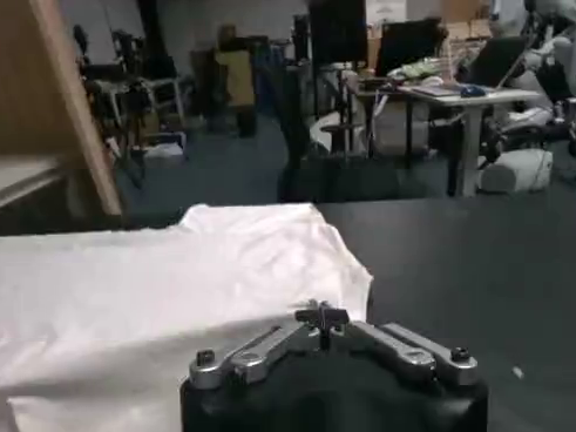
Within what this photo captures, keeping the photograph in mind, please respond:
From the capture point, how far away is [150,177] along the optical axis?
3.865m

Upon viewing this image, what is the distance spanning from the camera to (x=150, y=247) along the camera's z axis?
1.656 ft

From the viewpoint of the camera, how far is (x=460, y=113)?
1393mm

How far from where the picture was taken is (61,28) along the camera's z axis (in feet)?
3.403

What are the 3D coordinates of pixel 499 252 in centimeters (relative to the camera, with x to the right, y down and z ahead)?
(23.2, 4.0, 40.8)

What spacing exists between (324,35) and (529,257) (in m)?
2.094

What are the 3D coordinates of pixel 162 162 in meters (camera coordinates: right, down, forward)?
(-1.411, -0.599, 4.368)

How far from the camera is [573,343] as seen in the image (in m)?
0.278

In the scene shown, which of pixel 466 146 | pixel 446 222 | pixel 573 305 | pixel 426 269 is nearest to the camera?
pixel 573 305

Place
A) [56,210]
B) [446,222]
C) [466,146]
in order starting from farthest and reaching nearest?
[466,146] > [56,210] > [446,222]

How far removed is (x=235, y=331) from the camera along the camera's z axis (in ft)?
1.098

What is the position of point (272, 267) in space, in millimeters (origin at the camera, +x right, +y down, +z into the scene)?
(-17, 57, 428)

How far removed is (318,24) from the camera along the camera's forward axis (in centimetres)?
218.2

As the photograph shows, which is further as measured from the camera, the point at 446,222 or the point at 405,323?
the point at 446,222

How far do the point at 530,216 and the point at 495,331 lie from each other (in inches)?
9.91

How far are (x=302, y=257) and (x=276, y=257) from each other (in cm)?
3.1

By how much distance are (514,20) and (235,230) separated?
258.4 centimetres

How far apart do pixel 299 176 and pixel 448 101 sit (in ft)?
2.130

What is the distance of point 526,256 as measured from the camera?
0.395 metres

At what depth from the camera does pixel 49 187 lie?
3.779 ft

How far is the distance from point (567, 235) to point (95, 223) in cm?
67.1

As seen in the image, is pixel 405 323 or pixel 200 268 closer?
pixel 405 323

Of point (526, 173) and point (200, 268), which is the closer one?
point (200, 268)
